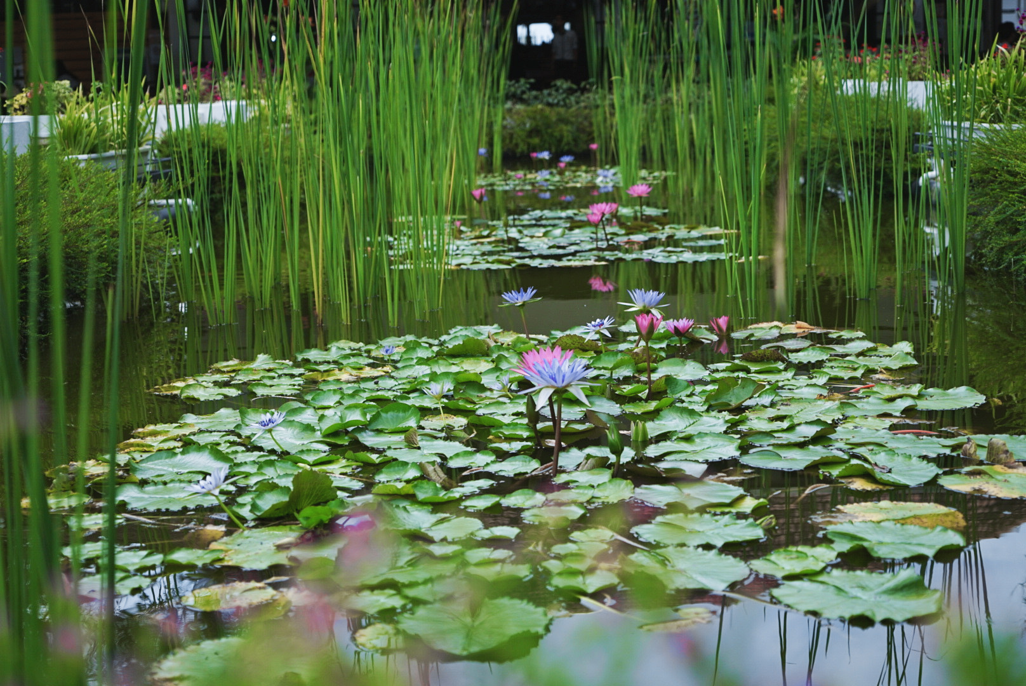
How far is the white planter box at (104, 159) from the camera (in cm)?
308.0
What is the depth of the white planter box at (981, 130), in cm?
256.8
